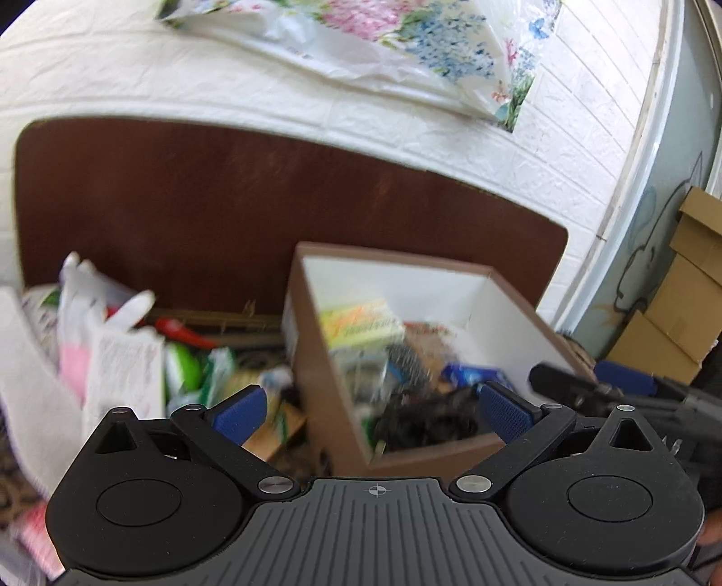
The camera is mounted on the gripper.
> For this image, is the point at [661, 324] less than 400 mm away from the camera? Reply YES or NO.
NO
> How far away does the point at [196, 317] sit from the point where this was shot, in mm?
It's roughly 374 mm from the lens.
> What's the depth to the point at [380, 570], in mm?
I'd say 38 mm.
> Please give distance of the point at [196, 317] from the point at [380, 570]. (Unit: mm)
402 mm or so.
